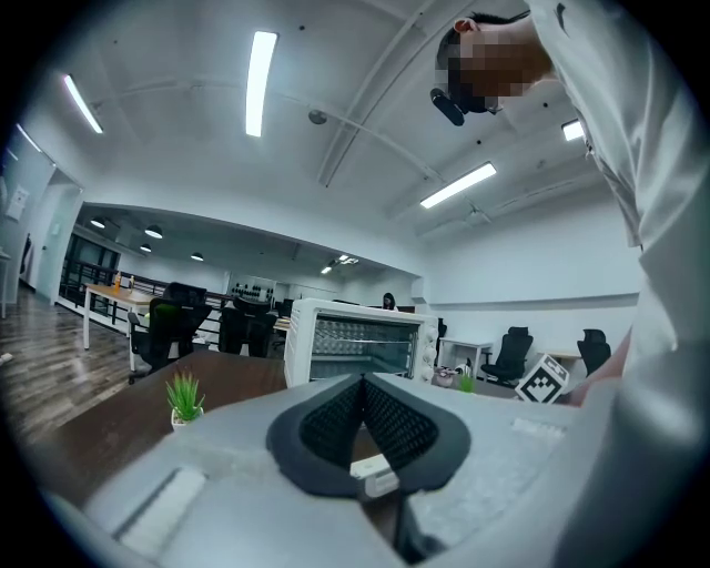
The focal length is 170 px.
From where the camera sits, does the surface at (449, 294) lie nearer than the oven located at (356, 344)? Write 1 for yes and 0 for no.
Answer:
0
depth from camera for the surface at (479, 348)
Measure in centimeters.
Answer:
Somewhere near 220.9 centimeters.
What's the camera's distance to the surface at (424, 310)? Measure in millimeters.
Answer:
3666 millimeters, roughly.
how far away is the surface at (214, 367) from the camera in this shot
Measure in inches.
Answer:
Approximately 17.2 inches.
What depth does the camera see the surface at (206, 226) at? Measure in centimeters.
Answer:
It's roughly 315.9 centimeters from the lens.
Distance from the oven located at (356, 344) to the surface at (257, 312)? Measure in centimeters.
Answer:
Close to 126.1 centimeters.
